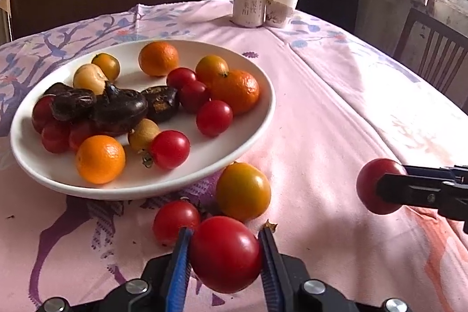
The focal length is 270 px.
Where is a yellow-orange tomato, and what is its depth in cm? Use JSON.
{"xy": [243, 191], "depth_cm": 17.1}
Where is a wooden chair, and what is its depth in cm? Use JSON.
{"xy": [445, 62], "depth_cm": 65.7}
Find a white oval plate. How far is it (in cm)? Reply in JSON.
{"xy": [251, 138], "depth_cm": 19.4}
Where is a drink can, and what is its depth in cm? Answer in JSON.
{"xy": [248, 5], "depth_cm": 46.8}
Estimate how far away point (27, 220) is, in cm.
17.1
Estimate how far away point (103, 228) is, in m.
0.18
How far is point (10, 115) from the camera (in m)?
0.26
